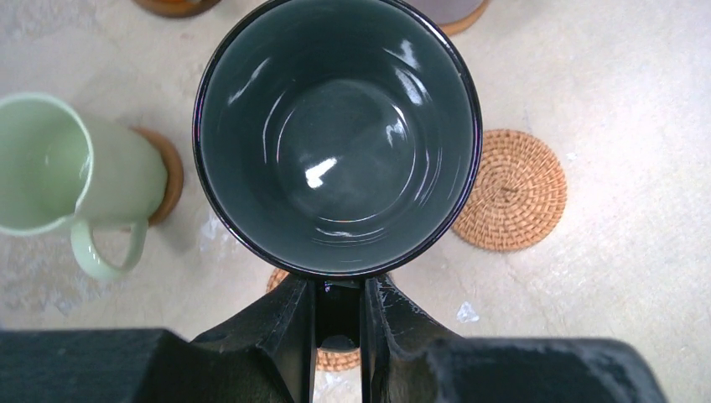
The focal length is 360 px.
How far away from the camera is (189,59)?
0.31 meters

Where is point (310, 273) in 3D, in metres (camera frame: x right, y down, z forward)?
(-0.015, 0.021, 0.109)

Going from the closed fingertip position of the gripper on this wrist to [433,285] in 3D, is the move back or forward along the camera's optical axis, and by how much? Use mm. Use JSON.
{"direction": "forward", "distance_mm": 142}

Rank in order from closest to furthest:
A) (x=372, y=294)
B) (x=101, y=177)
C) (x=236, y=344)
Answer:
1. (x=236, y=344)
2. (x=372, y=294)
3. (x=101, y=177)

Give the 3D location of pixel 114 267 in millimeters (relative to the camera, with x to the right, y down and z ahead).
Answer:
(-158, 40, 228)

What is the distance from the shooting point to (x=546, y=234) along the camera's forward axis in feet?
0.92

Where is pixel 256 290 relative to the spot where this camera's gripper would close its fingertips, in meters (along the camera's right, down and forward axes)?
(-0.079, 0.047, 0.152)

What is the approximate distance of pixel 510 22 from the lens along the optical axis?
29.5 cm

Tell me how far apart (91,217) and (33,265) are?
15.4 cm

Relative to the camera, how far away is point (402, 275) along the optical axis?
0.959ft

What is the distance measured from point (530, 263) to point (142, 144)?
1.037 feet

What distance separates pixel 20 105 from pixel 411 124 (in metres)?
0.25

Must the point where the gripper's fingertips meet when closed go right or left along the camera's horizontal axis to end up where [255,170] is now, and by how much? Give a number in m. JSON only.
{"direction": "left", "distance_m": 0.029}

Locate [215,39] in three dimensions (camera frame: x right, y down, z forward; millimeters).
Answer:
(-128, -144, 312)

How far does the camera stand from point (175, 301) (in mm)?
305

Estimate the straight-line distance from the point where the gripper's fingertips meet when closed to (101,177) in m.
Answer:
0.18

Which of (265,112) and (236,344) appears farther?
(265,112)

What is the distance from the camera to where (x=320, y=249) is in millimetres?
120

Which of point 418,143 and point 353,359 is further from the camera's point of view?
point 353,359

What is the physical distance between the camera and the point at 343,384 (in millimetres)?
292

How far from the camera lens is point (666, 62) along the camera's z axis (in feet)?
0.94

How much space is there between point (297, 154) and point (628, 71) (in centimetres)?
29.8

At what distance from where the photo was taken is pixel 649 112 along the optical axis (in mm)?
284

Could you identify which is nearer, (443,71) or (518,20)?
(443,71)

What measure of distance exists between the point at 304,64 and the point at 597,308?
0.29m

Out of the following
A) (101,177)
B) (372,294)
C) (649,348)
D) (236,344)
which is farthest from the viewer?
(649,348)

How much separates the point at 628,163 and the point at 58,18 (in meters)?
0.51
